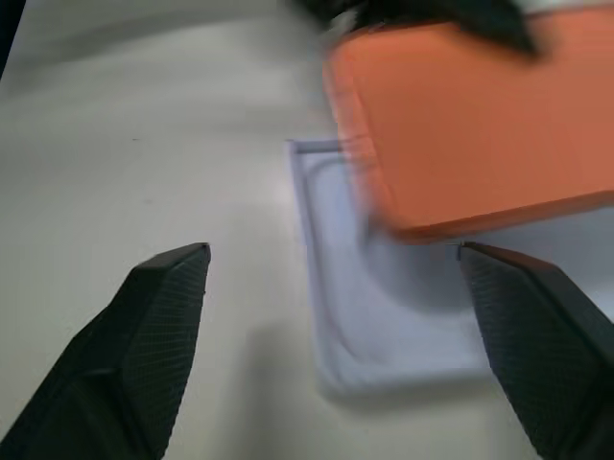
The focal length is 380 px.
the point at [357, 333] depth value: 0.134m
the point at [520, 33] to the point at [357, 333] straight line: 0.116m
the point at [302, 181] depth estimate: 0.169m
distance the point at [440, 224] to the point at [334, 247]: 0.057m
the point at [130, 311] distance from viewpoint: 0.064m
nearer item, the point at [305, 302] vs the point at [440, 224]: the point at [440, 224]
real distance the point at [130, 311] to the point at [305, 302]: 0.082m
